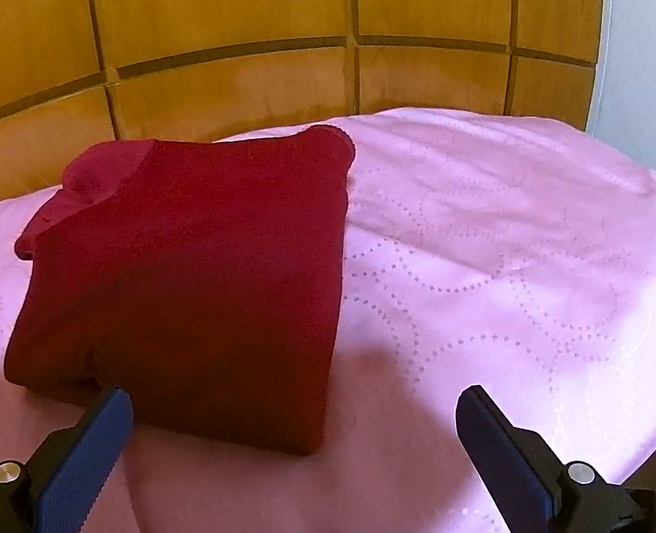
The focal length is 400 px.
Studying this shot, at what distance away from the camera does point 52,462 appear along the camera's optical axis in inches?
2.62

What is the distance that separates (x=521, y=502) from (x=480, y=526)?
0.12m

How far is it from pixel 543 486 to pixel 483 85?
842 millimetres

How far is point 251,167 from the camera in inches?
12.04

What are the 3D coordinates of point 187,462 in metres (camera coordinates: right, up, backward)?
(-0.074, -0.105, -0.187)

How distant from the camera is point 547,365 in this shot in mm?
236

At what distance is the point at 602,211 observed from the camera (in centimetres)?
40.4

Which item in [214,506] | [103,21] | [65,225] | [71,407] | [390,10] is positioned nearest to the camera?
[214,506]

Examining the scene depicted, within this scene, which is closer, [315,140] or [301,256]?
[301,256]

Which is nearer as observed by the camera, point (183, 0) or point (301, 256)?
point (301, 256)

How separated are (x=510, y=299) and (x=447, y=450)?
138mm

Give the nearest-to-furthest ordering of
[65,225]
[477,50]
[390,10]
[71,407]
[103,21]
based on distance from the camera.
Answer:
[71,407] < [65,225] < [103,21] < [390,10] < [477,50]

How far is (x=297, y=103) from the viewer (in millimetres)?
620

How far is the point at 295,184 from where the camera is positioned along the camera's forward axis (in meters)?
0.29

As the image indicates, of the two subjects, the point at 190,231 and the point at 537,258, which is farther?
the point at 537,258

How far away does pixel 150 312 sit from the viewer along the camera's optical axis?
0.21 metres

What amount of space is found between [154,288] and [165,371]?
0.167 ft

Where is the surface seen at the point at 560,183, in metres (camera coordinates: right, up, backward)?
(0.309, 0.111, -0.458)

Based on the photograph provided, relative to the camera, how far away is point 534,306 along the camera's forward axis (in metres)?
0.28

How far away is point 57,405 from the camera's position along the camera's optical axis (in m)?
0.20

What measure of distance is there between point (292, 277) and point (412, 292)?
103 mm

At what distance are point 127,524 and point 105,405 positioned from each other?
0.379 feet

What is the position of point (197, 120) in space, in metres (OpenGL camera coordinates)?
(-0.200, 0.230, -0.571)
